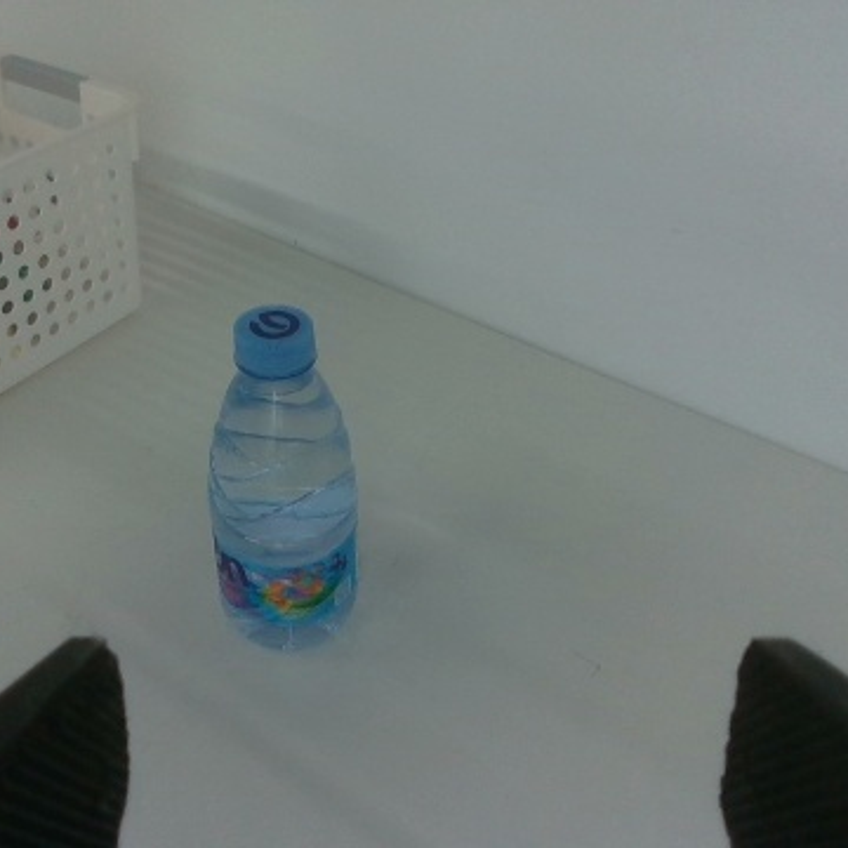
What's the actual width across the bottle? Reply in plain English.
A gripper closing on the bottle needs an opening of about 59 mm.

Do you know how wide the blue cap is? Reply in plain English.
From the image, the width of the blue cap is estimated at 30 mm.

distance from camera to the blue cap? Reply in plain English.
The blue cap has a depth from the camera of 411 mm.

depth from camera for the bottle
Reply in plain English.
The bottle sits 416 mm from the camera.

Kindly provide the distance between the bottle @ column 279, row 451 and the blue cap @ column 274, row 328. Reply in plain English.
The actual distance between the bottle @ column 279, row 451 and the blue cap @ column 274, row 328 is close to 48 mm.

